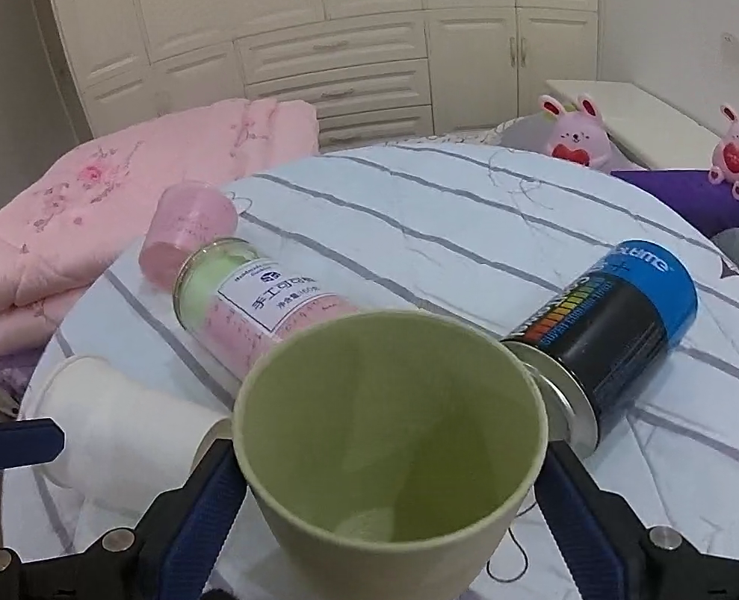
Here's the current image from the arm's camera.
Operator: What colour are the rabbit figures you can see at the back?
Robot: Pink, with red hearts
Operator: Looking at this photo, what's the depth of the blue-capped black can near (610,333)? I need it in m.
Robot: about 0.171 meters
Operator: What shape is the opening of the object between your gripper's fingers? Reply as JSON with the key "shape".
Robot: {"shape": "round"}
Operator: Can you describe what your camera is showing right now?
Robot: A gripper is around a cup above a round table with a striped cloth, where other cups and cans are lying, with a quilt, cabinets and rabbit figures in the background.
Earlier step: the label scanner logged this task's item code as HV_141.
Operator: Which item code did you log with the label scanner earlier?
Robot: The item code I logged was HV_141.
